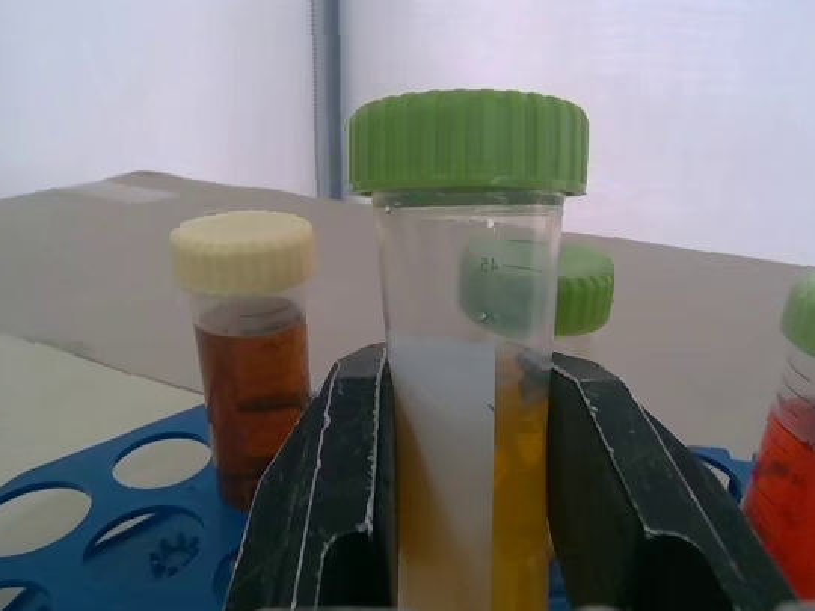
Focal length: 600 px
need width of the green cap at x=456, y=138
Reply in plain English. Answer: A grasp on the green cap at x=456, y=138 requires a jaw opening of about 0.011 meters.
So how far away from us is the green cap at x=456, y=138 in this picture? Reply in plain English. Answer: From the lens, the green cap at x=456, y=138 is about 0.068 meters away.
The length of the green cap at x=456, y=138 is what? Reply in plain English. Answer: The longest measurement of the green cap at x=456, y=138 is around 0.030 meters.
